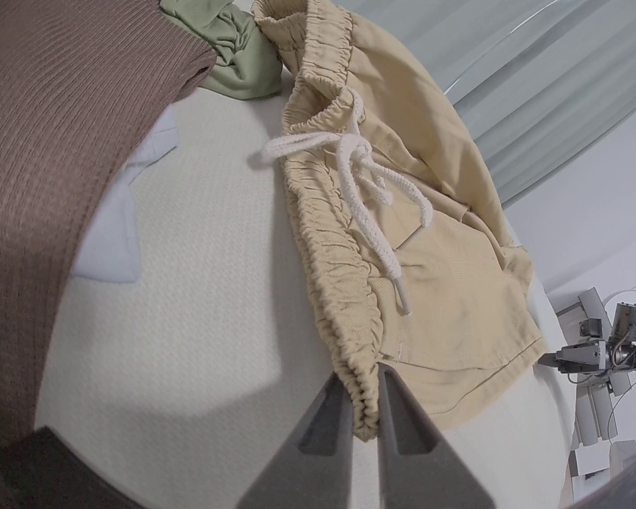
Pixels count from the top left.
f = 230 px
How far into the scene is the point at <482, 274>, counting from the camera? around 0.190 meters
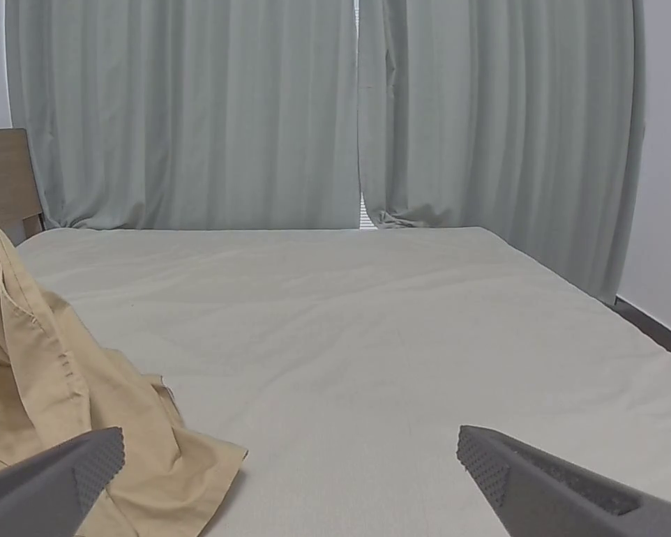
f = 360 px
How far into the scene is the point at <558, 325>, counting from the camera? around 0.747 meters
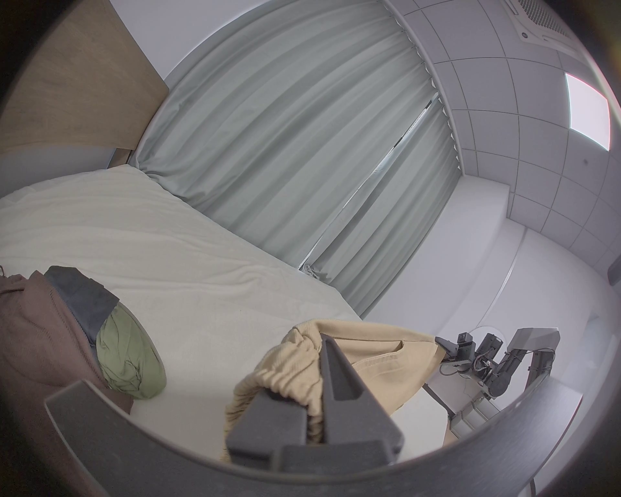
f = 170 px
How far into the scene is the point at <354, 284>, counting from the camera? around 1.823 meters
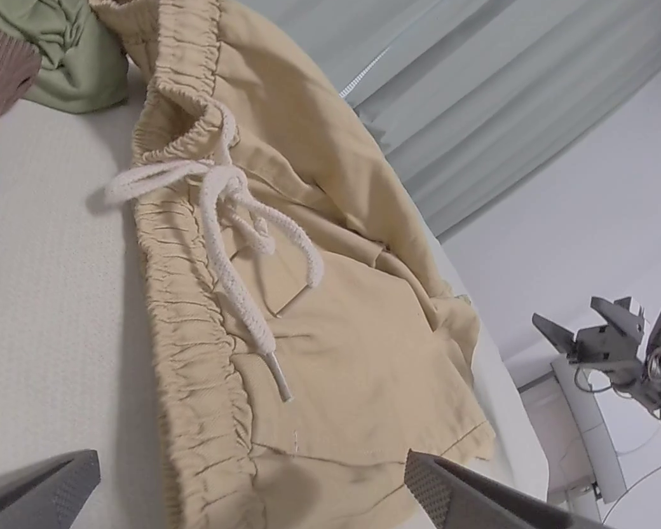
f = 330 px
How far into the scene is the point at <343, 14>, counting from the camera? around 1.032 meters
